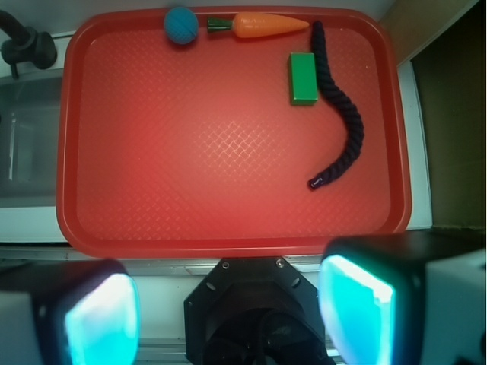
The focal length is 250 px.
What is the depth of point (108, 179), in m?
0.293
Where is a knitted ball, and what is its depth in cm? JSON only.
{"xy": [182, 26], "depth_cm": 27.9}
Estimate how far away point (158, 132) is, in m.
0.298
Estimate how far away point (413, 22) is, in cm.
25.8
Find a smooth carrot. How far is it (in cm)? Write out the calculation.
Location: (270, 26)
Opposite edges: (208, 25), (308, 25)
Apparent span = 308 − 208 = 100 px
Actual span ≈ 12.3 cm
Distance from the camera = focal length × actual span / apparent span = 250 × 12.3 / 100 = 30.8 cm
